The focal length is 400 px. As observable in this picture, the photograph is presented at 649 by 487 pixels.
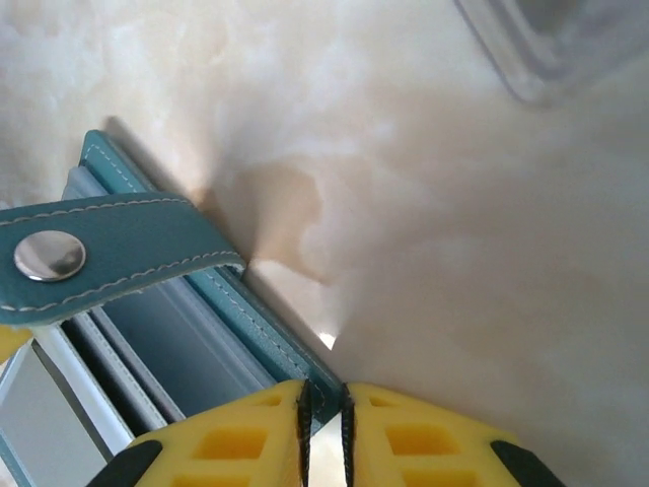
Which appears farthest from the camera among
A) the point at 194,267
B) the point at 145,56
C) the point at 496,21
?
the point at 145,56

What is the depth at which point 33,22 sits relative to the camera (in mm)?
129

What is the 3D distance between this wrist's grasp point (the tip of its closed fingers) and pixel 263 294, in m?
0.029

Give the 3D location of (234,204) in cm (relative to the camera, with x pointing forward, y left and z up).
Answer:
(10.0, 2.2, 1.1)

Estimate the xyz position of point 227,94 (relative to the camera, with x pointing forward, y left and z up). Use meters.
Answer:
(0.095, 0.023, 0.036)

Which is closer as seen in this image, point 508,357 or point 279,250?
point 508,357

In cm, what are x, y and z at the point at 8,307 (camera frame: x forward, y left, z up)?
(6.2, 4.9, -0.9)

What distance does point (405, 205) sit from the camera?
0.255 ft

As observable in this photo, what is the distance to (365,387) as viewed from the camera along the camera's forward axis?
0.277 ft

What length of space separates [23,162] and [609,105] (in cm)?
18.0

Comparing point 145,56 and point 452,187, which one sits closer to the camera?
point 452,187

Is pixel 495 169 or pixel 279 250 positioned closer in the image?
pixel 495 169

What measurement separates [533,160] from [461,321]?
3.2 cm

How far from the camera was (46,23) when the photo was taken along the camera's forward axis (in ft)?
0.412

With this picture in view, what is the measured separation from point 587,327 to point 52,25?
165 mm

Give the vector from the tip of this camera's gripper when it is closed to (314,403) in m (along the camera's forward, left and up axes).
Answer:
(0.000, 0.003, -0.001)

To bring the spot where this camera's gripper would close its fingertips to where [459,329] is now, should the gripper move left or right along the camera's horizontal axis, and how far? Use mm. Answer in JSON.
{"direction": "right", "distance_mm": 25}

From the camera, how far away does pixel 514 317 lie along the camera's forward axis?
71 millimetres

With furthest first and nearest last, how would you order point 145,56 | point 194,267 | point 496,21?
point 145,56 > point 194,267 > point 496,21

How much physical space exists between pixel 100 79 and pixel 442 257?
0.363 ft

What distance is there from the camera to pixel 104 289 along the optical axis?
7.0 cm

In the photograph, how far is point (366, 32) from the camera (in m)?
0.075

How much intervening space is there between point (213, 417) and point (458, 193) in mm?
60

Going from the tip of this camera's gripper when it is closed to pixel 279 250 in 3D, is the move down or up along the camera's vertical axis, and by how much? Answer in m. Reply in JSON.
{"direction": "up", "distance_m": 0.035}

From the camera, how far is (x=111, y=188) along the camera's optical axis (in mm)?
112

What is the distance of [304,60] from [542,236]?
5.8cm

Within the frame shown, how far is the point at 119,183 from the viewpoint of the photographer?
0.110 meters
